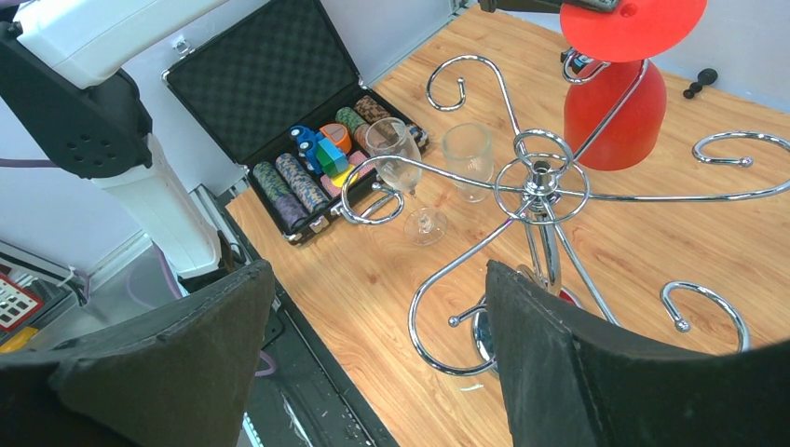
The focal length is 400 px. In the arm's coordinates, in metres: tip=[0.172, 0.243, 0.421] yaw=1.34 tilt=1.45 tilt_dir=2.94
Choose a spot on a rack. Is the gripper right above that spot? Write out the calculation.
Rack: at (541, 191)
Spot straight below the gripper: (476, 413)
Offset right in the image ≈ 0.078 m
Offset up in the image ≈ 0.079 m
Image right, in the arm's axes = (cos(yaw), sin(yaw)) = (cos(1.34), sin(1.34)) = (0.229, 0.973)
Image up, in the arm's axes = (-sin(yaw), cos(yaw)) = (-0.973, 0.229)
Move = offset right × image right + offset up × image up = 0.078 × (0.229, 0.973) + 0.079 × (-0.973, 0.229) = (-0.059, 0.094) m
New position = tip + move = (0.172, 0.243) + (-0.059, 0.094) = (0.113, 0.337) m
Distance to move = √((-0.059)² + 0.094²) = 0.111 m
Lined up (within 0.02 m)? 0.111 ≥ 0.02, so no
